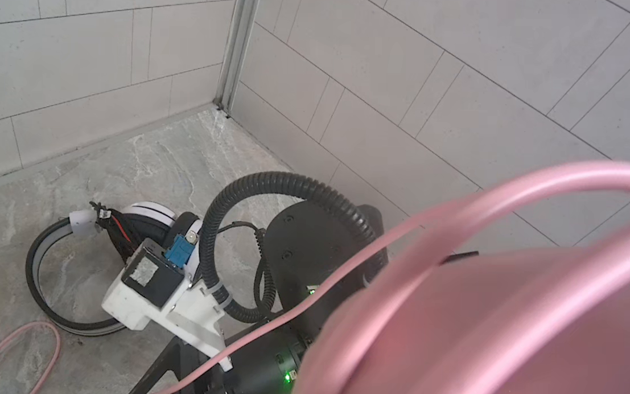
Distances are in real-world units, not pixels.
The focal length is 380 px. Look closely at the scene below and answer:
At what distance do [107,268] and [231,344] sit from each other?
349mm

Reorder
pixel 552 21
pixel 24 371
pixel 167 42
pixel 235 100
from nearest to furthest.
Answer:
1. pixel 24 371
2. pixel 552 21
3. pixel 167 42
4. pixel 235 100

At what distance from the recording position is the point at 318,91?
0.81 m

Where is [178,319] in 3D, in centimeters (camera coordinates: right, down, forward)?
(-9.0, 7.5, 23.3)

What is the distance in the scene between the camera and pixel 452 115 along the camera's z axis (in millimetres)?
703

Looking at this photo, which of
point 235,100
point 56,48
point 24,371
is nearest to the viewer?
point 24,371

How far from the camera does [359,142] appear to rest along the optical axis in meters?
0.80

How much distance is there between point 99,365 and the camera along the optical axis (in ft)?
1.34

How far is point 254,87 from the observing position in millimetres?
888

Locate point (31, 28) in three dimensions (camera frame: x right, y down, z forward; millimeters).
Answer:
(-383, -211, 496)

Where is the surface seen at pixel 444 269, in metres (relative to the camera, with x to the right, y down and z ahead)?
(0.024, 0.014, 0.078)

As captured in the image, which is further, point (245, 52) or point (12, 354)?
point (245, 52)

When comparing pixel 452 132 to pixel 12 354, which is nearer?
pixel 12 354

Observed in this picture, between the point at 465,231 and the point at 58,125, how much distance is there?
0.71m

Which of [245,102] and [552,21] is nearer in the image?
[552,21]

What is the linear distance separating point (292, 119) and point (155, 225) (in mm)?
464

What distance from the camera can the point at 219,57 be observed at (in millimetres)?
853

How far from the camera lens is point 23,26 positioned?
0.49 m

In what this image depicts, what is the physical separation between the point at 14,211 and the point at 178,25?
0.41 metres

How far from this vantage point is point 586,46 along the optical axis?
1.953ft

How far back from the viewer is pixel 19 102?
527 millimetres

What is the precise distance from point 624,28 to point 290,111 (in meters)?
0.53

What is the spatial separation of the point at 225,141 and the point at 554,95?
557 millimetres
